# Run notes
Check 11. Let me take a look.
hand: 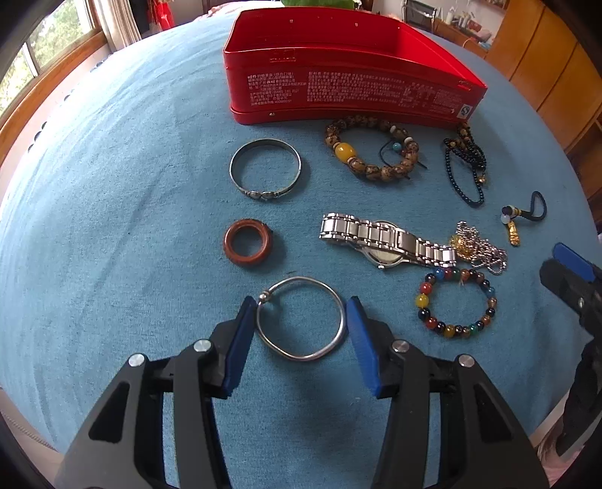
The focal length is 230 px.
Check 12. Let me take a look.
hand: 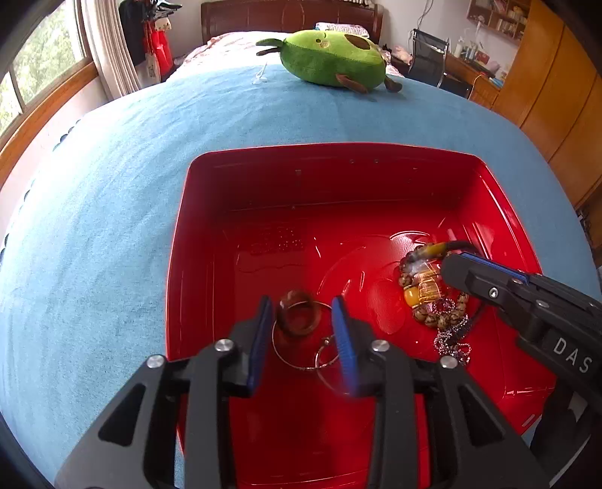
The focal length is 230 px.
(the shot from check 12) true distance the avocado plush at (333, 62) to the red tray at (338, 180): 25cm
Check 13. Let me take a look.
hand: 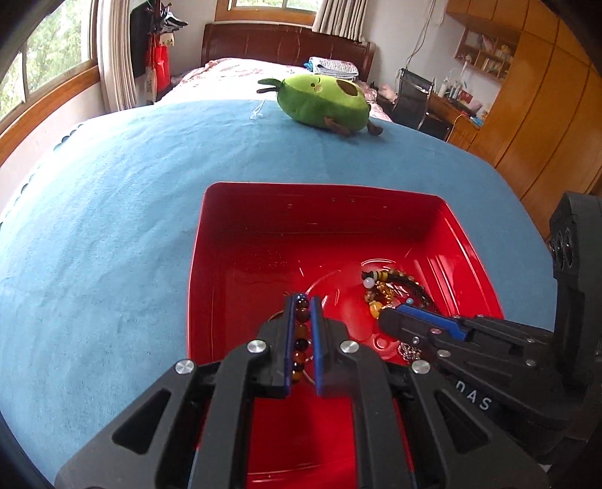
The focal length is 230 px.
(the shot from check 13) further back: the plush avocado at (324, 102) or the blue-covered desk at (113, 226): the plush avocado
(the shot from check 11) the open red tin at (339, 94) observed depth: 15cm
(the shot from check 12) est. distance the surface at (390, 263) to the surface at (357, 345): 12cm
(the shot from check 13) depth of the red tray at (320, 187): 20cm
